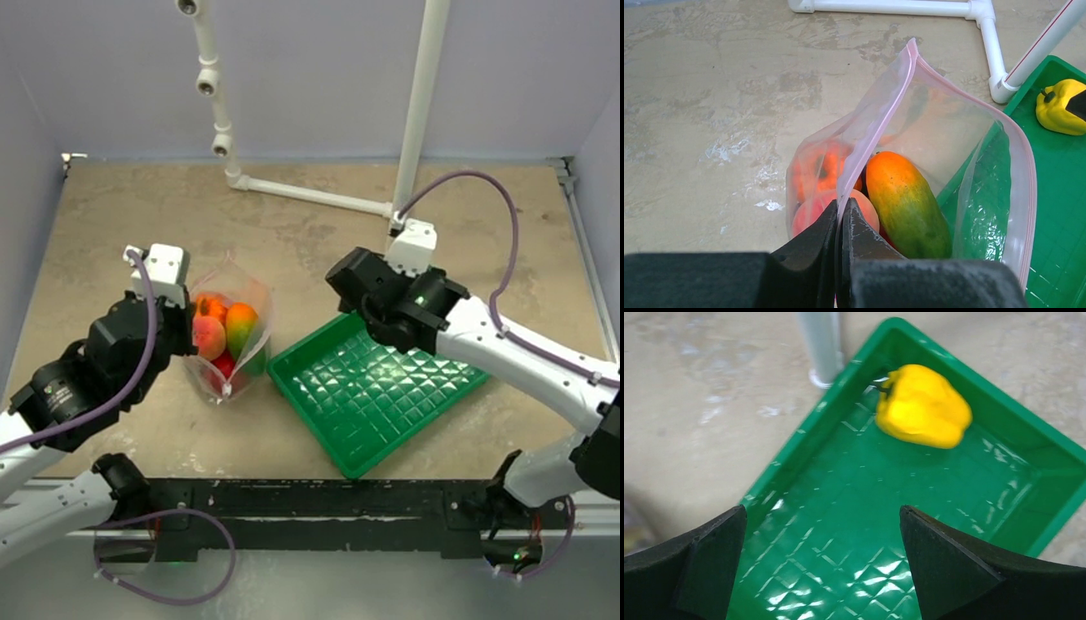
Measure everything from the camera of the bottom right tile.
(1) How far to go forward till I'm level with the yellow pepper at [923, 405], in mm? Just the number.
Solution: 133
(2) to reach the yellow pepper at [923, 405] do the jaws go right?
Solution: Yes
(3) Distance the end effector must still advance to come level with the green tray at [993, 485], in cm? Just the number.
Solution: 11.7
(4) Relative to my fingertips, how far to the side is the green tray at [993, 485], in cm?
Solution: 18.8 right
